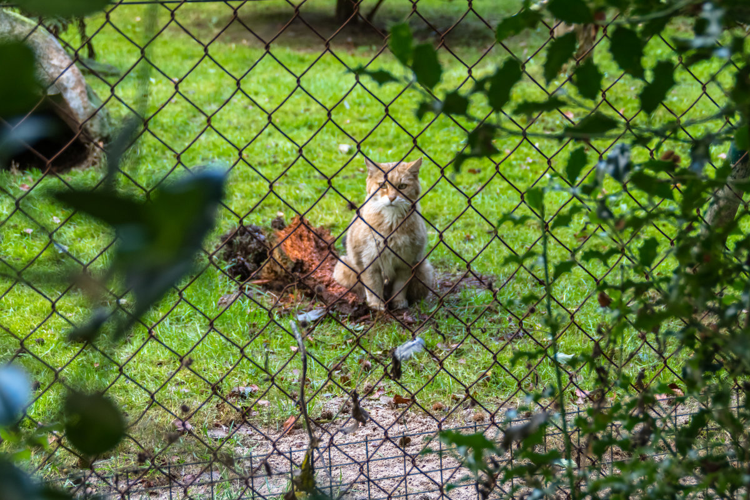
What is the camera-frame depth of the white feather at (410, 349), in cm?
226.5
